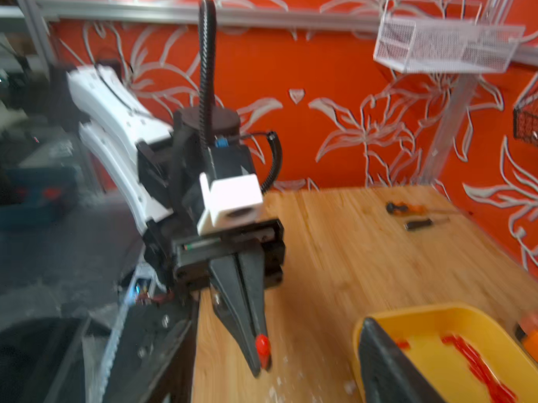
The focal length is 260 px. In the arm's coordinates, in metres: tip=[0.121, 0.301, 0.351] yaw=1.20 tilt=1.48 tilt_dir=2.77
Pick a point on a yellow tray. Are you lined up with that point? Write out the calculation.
Yellow tray: pixel (418, 325)
Going straight down, the gripper lands: below the image
Gap right in the image ≈ 0.252 m
Gap up in the image ≈ 0.201 m
Image right, in the arm's axes = (cos(yaw), sin(yaw)) = (cos(1.20), sin(1.20)) = (0.362, 0.932)
Image up, in the arm's axes = (-sin(yaw), cos(yaw)) = (-0.932, 0.362)
Move = gap right × image right + gap up × image up = 0.252 × (0.362, 0.932) + 0.201 × (-0.932, 0.362) = (-0.096, 0.308) m
Goal = tip + move = (0.121, 0.301) + (-0.096, 0.308) = (0.025, 0.609) m
Distance to move = √((-0.096)² + 0.308²) = 0.323 m
Lined up (within 0.02 m)? 0.323 ≥ 0.02, so no
